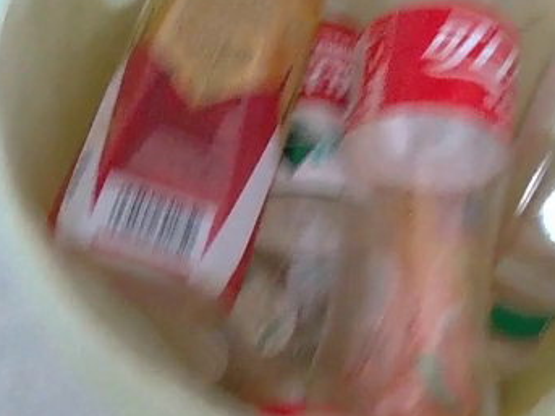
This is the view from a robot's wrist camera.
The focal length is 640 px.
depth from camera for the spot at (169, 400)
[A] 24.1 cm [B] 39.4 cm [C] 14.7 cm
C
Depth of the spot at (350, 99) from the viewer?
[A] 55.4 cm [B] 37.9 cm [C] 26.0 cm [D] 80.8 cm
C
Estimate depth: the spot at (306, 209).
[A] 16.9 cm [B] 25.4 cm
B
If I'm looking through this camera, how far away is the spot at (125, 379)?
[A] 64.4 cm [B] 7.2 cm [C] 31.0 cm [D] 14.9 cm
D
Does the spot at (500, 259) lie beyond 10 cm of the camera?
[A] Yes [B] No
A
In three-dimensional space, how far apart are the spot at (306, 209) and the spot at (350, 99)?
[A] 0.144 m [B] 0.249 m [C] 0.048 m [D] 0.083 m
C
